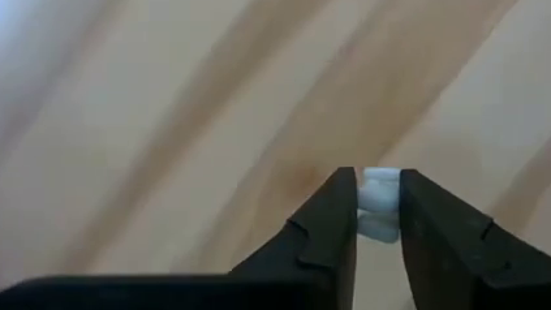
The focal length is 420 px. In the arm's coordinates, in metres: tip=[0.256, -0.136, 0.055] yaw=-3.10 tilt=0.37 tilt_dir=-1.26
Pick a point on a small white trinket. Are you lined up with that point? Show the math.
Small white trinket: at (378, 194)
Going straight down, the gripper lands at: (378, 186)
Offset right in the picture ≈ 0.000 m
Offset up in the picture ≈ -0.002 m
Picture right, in the arm's axes = (cos(yaw), sin(yaw)) = (cos(-3.10), sin(-3.10)) = (-0.999, -0.042)
Picture up, in the arm's axes = (-sin(yaw), cos(yaw)) = (0.042, -0.999)
Move = offset right × picture right + offset up × picture up = 0.000 × (-0.999, -0.042) + (-0.002) × (0.042, -0.999) = (0.000, 0.002) m
New position = tip + move = (0.256, -0.136) + (0.000, 0.002) = (0.256, -0.134) m
Distance to move = √(0.000² + 0.002²) = 0.002 m
Lined up (within 0.02 m)? 0.002 < 0.02, so yes
